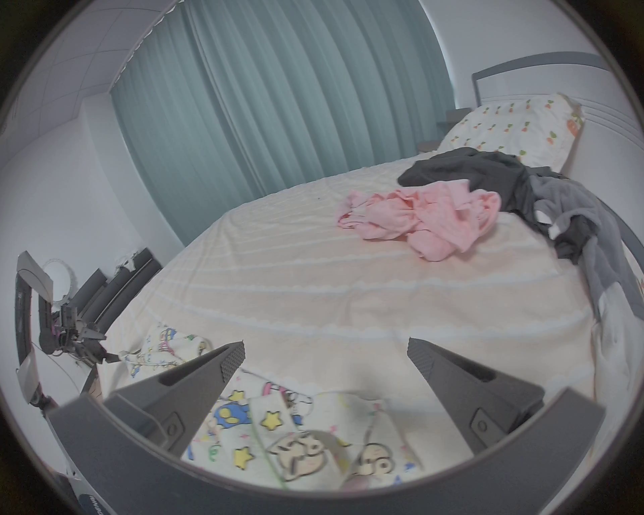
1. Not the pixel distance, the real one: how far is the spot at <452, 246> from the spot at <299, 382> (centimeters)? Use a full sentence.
The distance from the spot at <452, 246> to the spot at <299, 382> is 28.4 centimetres.
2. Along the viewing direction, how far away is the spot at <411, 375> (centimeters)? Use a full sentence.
The image puts the spot at <411, 375> at a depth of 14.2 centimetres.
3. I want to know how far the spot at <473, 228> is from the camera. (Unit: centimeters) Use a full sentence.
From the viewpoint of this photo, the spot at <473, 228> is 19.6 centimetres away.
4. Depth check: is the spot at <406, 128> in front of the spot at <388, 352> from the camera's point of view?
No.
